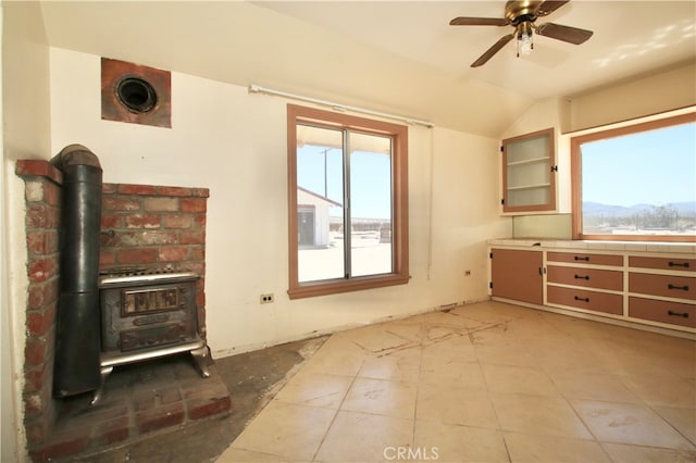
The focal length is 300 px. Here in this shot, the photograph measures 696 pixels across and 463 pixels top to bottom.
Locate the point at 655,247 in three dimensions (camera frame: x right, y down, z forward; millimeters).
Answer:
(2814, 144, 2738)

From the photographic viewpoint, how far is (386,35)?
7.70ft

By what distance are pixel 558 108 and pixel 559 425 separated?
352 cm

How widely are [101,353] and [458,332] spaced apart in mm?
2720

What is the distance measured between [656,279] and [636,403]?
172 cm

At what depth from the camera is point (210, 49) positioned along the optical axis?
212cm

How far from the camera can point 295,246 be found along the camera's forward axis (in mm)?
2648

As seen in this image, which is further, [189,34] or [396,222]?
[396,222]

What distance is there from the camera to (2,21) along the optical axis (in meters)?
1.12

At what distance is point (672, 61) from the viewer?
9.14 ft

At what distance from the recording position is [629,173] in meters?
3.31

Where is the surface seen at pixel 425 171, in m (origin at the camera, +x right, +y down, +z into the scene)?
(0.91, -0.71, 3.51)

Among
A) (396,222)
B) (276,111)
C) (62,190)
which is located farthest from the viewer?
(396,222)

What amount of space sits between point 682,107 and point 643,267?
157 cm

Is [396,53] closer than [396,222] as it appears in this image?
Yes

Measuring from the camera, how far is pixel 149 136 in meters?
2.09

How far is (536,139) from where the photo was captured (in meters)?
3.86

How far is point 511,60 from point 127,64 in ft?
10.2

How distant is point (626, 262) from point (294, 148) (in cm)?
336

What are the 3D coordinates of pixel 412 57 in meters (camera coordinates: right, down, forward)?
(0.58, -1.55, 2.66)

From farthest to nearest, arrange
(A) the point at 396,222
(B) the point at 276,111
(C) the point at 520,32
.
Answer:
(A) the point at 396,222 > (B) the point at 276,111 > (C) the point at 520,32

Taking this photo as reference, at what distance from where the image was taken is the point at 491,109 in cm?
359
